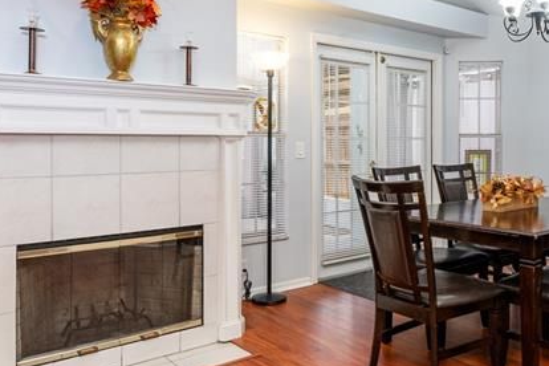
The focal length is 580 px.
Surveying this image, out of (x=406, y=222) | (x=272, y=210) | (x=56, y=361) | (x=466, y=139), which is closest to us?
(x=406, y=222)

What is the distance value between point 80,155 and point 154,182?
0.42 m

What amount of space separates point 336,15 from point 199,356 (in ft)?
9.86

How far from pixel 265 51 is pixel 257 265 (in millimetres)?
1722

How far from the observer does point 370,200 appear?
9.28ft

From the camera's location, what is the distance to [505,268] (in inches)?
179

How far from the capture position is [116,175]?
3.28m

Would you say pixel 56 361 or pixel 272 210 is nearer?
pixel 56 361

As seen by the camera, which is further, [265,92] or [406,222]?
[265,92]

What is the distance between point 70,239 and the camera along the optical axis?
320cm

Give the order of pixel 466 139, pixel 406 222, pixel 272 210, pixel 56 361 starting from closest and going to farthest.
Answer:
pixel 406 222 < pixel 56 361 < pixel 272 210 < pixel 466 139

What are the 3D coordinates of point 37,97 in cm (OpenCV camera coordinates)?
(-110, -42, 298)

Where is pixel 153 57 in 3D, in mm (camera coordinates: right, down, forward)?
(-648, -714, 3359)

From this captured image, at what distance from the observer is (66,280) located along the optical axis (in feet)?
10.7

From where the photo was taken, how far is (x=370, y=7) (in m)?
4.73

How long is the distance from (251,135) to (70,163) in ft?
5.72

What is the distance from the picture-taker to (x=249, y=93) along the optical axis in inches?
140

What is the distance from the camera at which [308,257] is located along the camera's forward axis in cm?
500

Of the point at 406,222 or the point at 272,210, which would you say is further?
the point at 272,210

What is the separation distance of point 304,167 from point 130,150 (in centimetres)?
194

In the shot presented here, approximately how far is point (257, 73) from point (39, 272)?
2.24 metres

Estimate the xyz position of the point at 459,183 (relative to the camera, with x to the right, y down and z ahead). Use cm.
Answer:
(148, 0, 438)

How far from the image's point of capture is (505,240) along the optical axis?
8.93 ft
